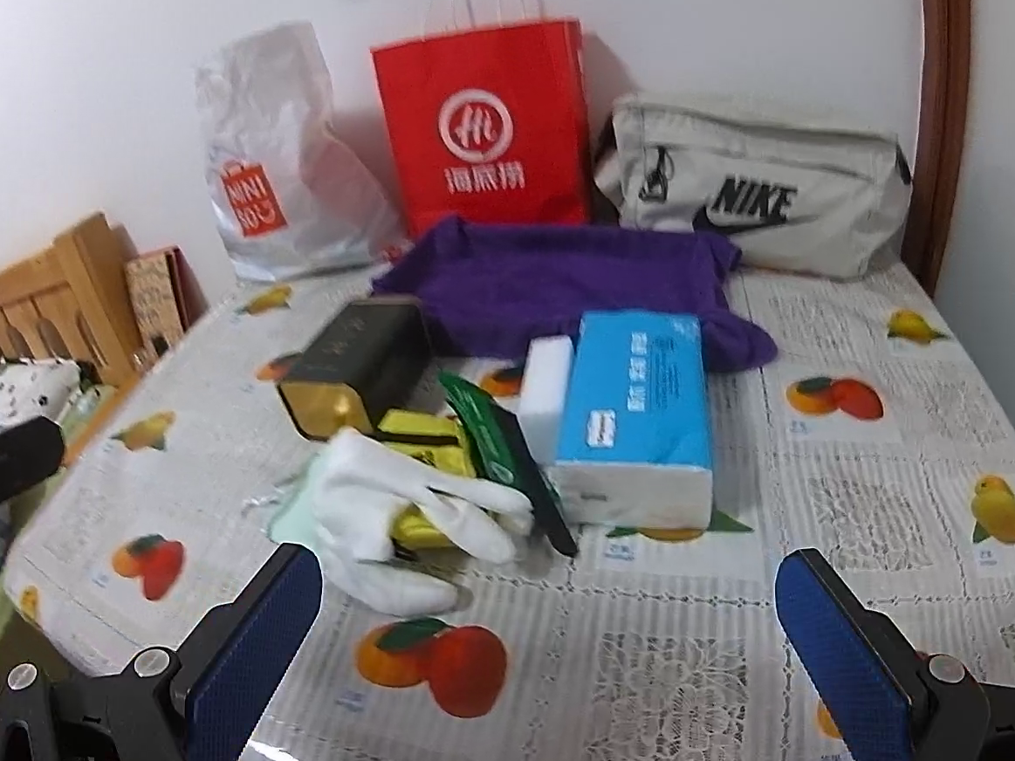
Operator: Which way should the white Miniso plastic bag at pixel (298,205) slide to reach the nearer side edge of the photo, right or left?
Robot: left
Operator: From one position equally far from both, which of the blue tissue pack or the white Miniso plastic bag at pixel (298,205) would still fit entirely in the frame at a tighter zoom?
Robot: the blue tissue pack
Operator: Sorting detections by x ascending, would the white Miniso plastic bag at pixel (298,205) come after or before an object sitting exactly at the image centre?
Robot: before
